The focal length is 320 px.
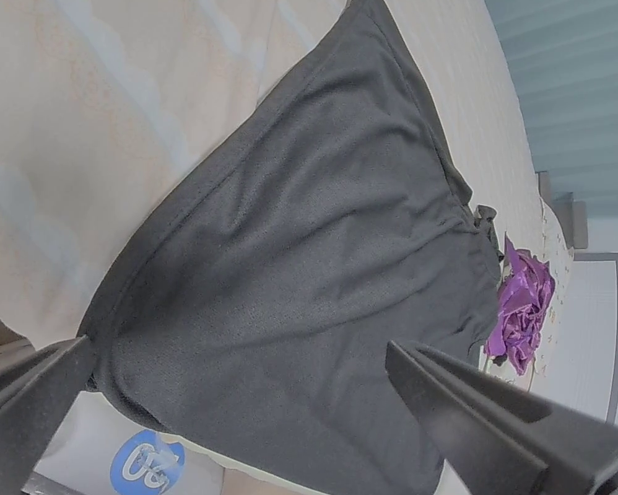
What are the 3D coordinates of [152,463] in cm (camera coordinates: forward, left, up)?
(32.3, 16.9, -26.6)

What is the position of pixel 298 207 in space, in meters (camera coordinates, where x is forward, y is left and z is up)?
(0.203, 0.006, 0.025)

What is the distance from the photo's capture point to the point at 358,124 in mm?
246

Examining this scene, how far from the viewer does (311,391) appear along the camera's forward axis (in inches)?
8.93

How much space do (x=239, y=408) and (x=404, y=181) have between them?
0.790ft

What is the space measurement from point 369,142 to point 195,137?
15.4 centimetres

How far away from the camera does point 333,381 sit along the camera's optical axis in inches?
9.63

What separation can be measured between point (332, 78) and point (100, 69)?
0.166m

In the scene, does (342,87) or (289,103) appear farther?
(342,87)

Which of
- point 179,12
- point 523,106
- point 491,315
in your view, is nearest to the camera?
point 179,12

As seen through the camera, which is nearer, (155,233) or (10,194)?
(10,194)

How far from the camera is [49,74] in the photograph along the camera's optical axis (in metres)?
0.095

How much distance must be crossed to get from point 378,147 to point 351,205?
66mm

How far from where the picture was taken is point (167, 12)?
0.133 metres

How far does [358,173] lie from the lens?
248 millimetres

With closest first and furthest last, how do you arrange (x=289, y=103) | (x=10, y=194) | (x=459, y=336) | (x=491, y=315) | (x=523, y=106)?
(x=10, y=194), (x=289, y=103), (x=459, y=336), (x=491, y=315), (x=523, y=106)

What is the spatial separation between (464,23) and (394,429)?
0.772m

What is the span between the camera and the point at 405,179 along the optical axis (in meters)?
0.310

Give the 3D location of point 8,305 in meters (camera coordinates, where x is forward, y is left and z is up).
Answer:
(0.105, 0.130, -0.033)

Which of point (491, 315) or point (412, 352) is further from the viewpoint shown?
point (491, 315)

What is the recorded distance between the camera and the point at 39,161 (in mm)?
99

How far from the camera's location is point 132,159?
0.427ft

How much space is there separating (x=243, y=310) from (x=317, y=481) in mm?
199
